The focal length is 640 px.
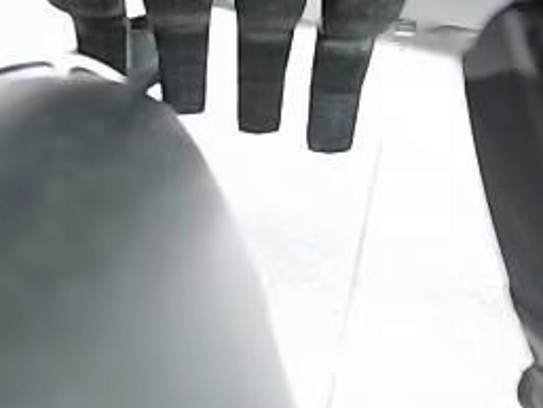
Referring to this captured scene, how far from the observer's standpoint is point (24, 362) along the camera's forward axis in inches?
3.53

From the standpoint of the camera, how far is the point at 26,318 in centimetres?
9.6

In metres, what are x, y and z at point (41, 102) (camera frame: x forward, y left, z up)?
(0.151, 0.057, 0.025)

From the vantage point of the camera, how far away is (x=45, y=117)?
14.6cm

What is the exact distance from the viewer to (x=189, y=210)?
6.40 inches

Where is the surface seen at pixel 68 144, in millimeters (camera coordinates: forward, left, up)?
(141, 46, 14)

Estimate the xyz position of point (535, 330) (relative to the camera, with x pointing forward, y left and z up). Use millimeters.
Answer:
(91, -35, -17)

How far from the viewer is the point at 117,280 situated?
117 millimetres

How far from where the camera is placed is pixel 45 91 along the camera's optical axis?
15.6 centimetres

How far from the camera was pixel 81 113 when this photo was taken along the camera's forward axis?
0.499 ft

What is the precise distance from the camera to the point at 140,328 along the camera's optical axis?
0.378ft

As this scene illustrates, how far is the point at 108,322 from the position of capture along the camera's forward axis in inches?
4.23
